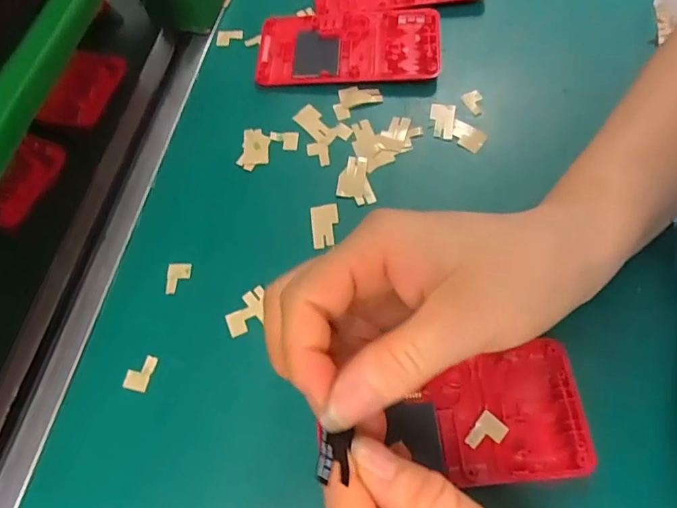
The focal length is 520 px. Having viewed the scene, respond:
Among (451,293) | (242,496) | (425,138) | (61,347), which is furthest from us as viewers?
(425,138)

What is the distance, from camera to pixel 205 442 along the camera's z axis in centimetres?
25.7

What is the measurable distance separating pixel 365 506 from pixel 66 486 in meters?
0.17

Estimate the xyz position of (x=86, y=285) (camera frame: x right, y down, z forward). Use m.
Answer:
(-0.142, 0.018, 0.293)

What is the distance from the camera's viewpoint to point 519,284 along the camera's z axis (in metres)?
0.17

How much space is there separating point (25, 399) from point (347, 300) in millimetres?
199

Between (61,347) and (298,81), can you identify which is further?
(298,81)

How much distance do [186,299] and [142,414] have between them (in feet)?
0.21

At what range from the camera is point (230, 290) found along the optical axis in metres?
0.29

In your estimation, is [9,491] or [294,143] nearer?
[9,491]

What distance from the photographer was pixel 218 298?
28.8cm

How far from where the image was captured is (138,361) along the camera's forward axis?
0.27 metres

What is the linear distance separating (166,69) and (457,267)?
0.30 metres

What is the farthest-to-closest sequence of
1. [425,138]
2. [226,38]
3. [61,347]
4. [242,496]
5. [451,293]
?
1. [226,38]
2. [425,138]
3. [61,347]
4. [242,496]
5. [451,293]

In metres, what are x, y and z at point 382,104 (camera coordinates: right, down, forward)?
(0.028, -0.098, 0.339)

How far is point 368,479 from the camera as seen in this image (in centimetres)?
15.9

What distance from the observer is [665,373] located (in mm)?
290

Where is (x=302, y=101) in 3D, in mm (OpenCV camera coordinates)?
(-24, -101, 343)

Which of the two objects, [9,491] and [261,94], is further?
[261,94]

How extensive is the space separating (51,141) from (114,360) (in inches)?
6.04

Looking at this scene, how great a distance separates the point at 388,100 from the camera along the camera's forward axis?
1.113 feet

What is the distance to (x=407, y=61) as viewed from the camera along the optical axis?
0.35 metres

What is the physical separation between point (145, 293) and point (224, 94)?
140mm
